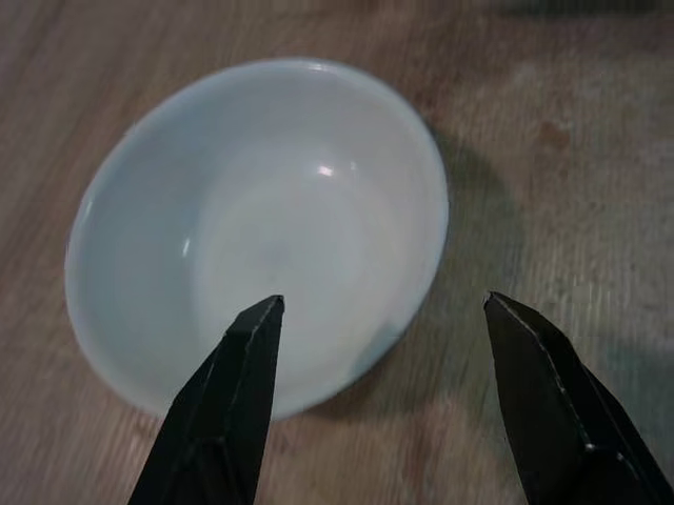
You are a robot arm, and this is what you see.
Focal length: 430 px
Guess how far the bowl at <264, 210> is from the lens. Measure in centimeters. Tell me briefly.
It's about 21.1cm away.
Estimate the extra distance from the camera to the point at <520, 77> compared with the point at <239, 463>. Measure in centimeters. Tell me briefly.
My estimate is 15.0cm.
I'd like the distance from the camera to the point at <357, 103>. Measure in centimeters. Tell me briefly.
It's roughly 17.9cm from the lens.
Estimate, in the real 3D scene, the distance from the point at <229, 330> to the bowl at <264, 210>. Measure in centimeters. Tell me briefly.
Straight line: 13.1cm.
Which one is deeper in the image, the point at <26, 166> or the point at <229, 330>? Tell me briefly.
Looks like the point at <26, 166>.
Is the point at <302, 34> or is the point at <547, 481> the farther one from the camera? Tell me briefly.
The point at <302, 34> lies farther out.
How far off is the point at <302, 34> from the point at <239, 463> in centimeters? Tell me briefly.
Just about 26.8cm.
